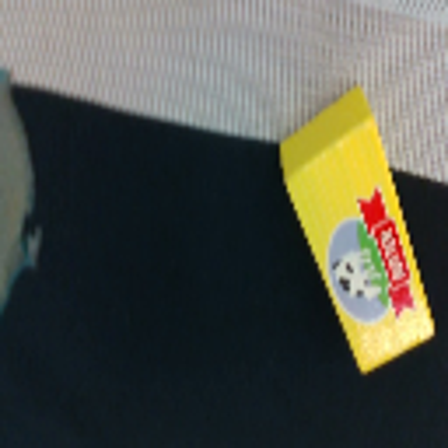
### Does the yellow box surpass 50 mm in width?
No.

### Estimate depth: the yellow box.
156 mm.

